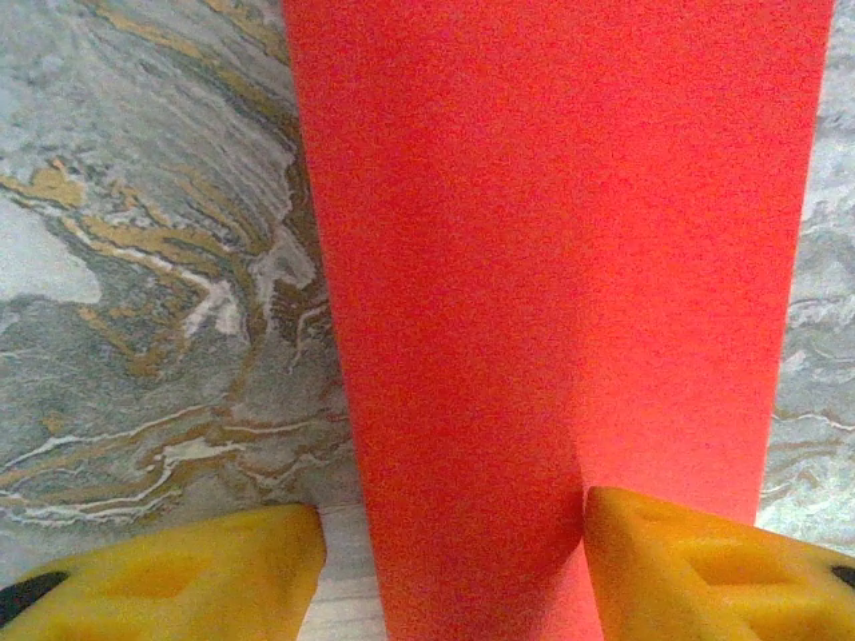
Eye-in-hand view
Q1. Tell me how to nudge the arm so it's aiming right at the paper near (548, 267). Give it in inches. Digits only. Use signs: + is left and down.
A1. (-0.6, -1.7)

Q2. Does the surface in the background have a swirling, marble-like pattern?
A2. Yes, it does.

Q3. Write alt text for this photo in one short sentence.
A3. A flat red strip lies on a grey marbled surface, with two yellow gripper fingers at the bottom.

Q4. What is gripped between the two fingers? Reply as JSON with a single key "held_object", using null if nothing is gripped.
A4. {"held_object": null}

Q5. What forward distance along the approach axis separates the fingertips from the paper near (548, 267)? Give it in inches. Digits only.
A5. 0.3

